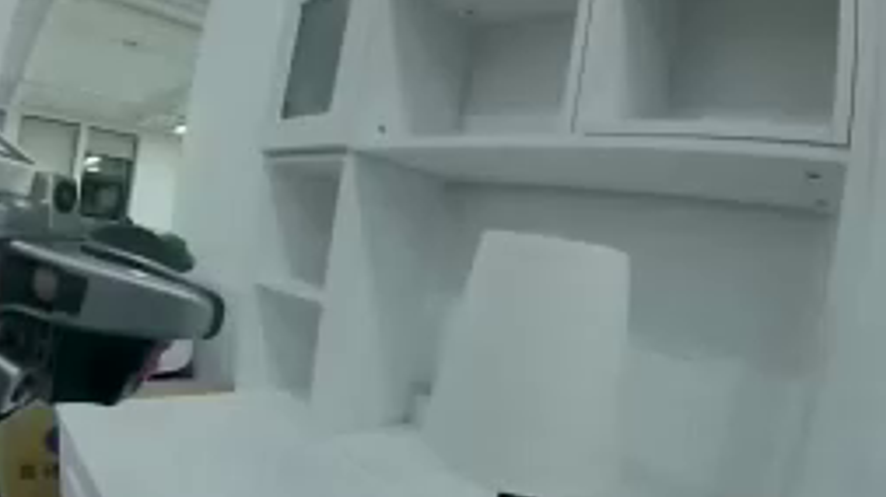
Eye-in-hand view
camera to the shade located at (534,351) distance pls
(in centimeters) around 34.8 centimeters
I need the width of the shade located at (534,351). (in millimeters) around 131 millimeters
